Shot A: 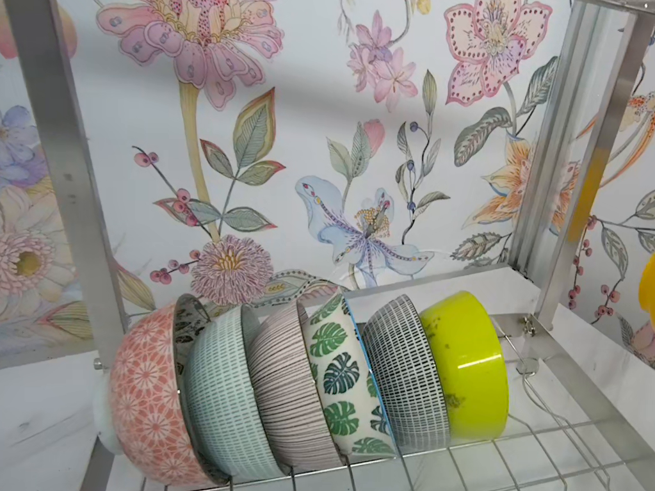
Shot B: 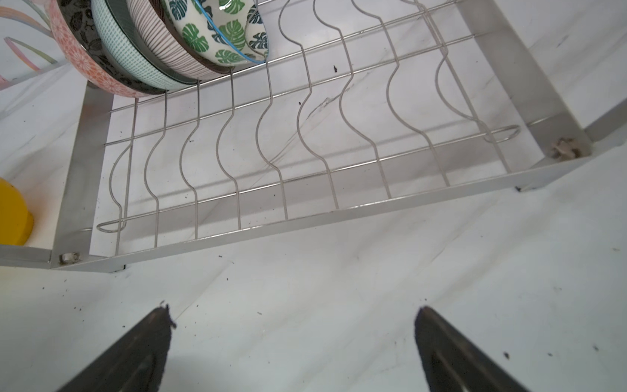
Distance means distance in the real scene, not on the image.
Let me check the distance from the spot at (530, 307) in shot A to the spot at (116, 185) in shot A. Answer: They're about 50.0 cm apart.
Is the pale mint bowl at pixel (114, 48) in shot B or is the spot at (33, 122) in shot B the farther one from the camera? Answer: Farther: the spot at (33, 122) in shot B
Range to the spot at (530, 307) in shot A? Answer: I'd say 55.5 cm.
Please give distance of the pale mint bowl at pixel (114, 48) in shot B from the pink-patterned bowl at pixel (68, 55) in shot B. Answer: About 4.4 cm, straight-line.
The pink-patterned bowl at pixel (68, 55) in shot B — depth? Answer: Roughly 18.9 cm.
